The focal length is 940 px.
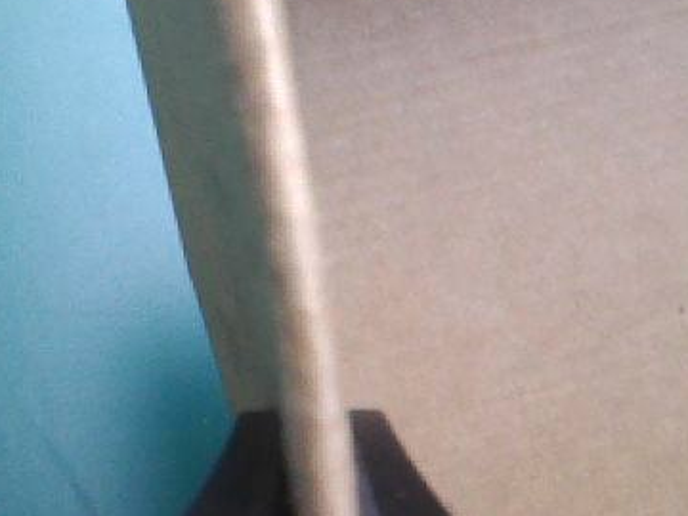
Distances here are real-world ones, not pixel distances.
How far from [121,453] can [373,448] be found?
161 millimetres

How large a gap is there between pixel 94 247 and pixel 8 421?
5.2cm

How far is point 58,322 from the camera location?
0.254 m

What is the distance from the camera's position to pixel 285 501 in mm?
95

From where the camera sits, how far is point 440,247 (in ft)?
0.563

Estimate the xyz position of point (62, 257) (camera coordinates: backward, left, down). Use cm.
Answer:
(-26.0, 7.8, 0.0)

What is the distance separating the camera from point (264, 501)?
0.093 metres

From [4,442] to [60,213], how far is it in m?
0.064

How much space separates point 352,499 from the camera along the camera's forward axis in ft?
0.300

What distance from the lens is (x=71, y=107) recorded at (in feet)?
0.897

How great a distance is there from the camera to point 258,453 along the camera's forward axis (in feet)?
0.337

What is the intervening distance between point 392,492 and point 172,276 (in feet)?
0.591

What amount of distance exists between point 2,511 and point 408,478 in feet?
0.570

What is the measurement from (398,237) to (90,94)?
14.3 cm

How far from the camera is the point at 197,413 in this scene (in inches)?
10.11

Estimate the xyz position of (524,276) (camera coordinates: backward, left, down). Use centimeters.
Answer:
(-17.5, -3.3, 0.3)

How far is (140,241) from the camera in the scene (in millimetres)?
267

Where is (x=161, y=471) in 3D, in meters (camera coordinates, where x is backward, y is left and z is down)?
(-0.251, 0.048, 0.056)
